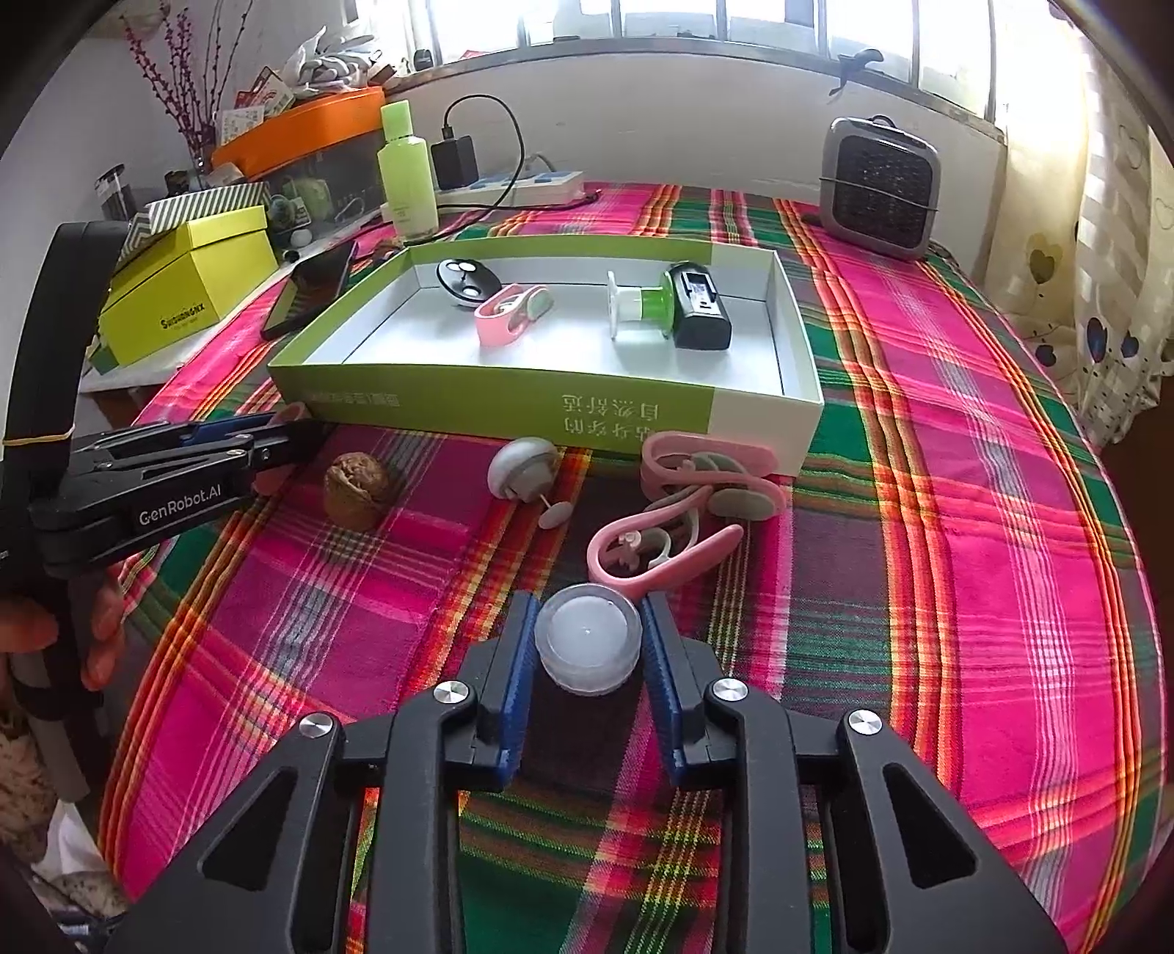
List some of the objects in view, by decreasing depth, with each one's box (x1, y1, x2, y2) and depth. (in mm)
white power strip: [436, 172, 585, 208]; 403 mm
green plastic bottle: [378, 101, 439, 240]; 323 mm
black smartphone: [261, 241, 357, 341]; 321 mm
gray space heater: [821, 117, 941, 260]; 269 mm
black computer mouse: [437, 259, 503, 309]; 248 mm
green and white box: [270, 235, 823, 476]; 234 mm
pink clip: [475, 283, 553, 347]; 214 mm
brown walnut: [324, 452, 392, 532]; 144 mm
gray mushroom-shaped object: [487, 437, 573, 529]; 143 mm
pink clip: [641, 432, 786, 513]; 142 mm
pink clip: [587, 486, 744, 602]; 129 mm

